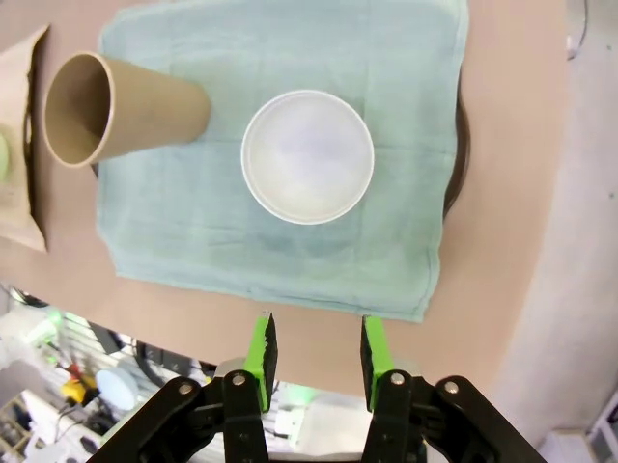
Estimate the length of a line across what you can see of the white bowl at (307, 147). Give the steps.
True size ≈ 11.6 cm
Opposite edges: (307, 91), (307, 224)
Size in the image = 224 − 91 = 133 px
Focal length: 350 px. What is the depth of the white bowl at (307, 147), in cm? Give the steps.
Distance = focal length × true size / size in the image = 350 × 11.6 / 133 = 30.5 cm
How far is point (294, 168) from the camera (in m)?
0.33
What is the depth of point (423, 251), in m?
0.33
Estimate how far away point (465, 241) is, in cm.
33.4
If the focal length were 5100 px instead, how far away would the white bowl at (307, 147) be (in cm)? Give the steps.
Distance = focal length × true size / size in the image = 5100 × 11.6 / 133 = 444.8 cm
